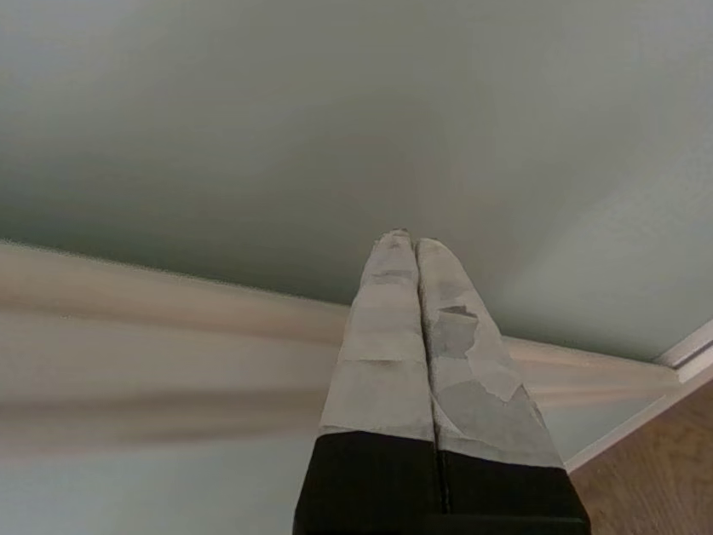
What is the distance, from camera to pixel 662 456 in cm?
80.6

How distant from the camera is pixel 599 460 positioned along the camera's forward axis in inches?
33.47

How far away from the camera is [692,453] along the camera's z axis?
30.97 inches

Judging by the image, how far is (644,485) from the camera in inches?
31.84
